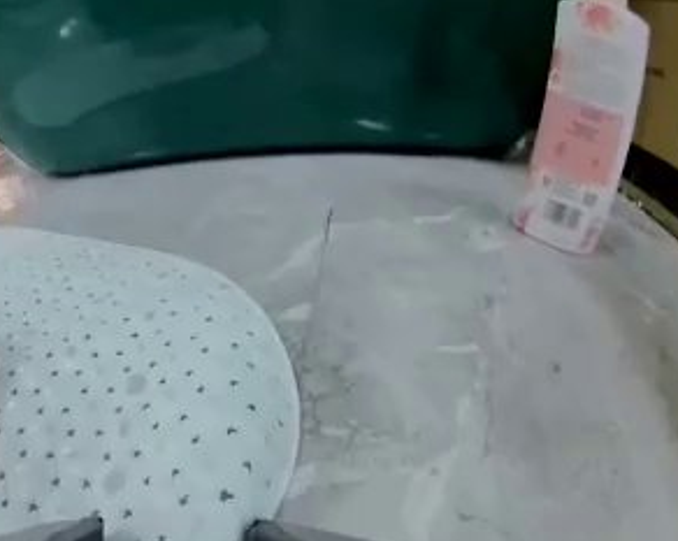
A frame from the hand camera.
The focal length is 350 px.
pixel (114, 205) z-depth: 32.0 centimeters.
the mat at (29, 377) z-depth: 12.1 centimeters.
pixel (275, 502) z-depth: 10.0 centimeters.
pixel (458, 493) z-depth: 11.7 centimeters.
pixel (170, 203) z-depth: 31.7 centimeters.
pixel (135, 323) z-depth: 16.2 centimeters.
